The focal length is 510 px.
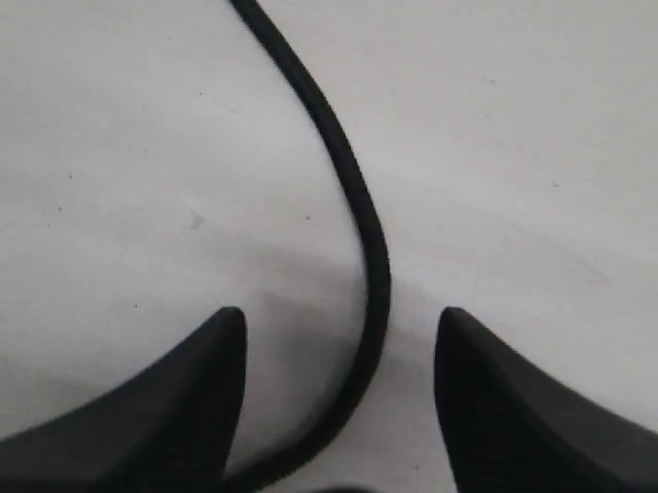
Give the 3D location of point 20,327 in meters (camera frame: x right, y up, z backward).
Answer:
(-0.091, -0.030, -0.151)

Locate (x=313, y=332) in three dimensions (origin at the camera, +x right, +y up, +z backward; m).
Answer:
(-0.004, -0.033, -0.158)

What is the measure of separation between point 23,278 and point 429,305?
0.124 metres

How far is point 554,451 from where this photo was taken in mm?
62

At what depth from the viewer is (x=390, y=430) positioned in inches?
6.18

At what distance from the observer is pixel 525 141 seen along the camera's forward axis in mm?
169

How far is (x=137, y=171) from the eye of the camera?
0.158 m

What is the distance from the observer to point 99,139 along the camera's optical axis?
0.518ft

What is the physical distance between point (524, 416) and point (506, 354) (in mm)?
22

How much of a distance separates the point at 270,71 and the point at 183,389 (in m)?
0.114

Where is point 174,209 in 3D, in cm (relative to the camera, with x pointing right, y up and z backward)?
(-4.7, 0.5, -15.8)

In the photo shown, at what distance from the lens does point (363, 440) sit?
0.512 feet

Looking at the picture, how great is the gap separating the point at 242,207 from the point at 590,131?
119 millimetres

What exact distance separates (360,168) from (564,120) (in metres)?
0.071

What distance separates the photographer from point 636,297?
16.8 centimetres

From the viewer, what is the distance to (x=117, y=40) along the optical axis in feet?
0.529

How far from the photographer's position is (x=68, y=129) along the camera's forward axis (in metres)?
0.157

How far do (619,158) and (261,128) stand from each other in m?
0.120
